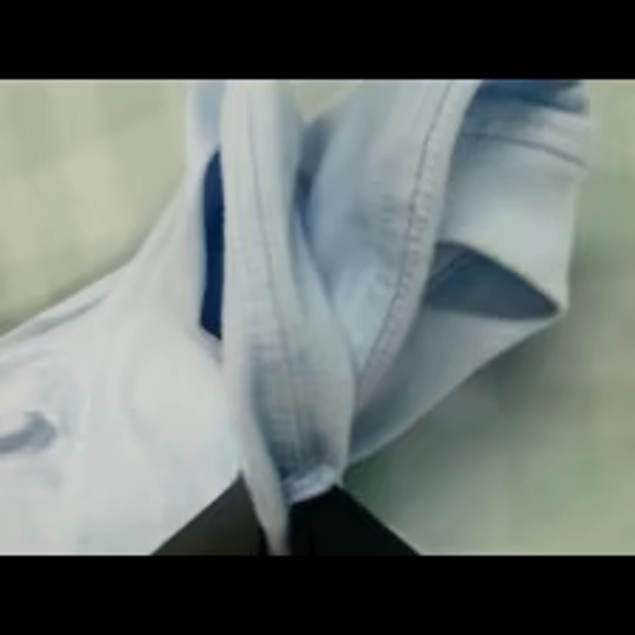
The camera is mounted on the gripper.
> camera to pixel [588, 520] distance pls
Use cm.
Its depth is about 15.7 cm.
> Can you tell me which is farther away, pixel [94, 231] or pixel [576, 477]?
The more distant is pixel [94, 231].
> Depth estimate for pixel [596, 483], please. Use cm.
It's about 15.4 cm away.
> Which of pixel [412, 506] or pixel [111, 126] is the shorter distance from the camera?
That's pixel [412, 506].
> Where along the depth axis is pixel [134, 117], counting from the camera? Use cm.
Its depth is about 24.4 cm.
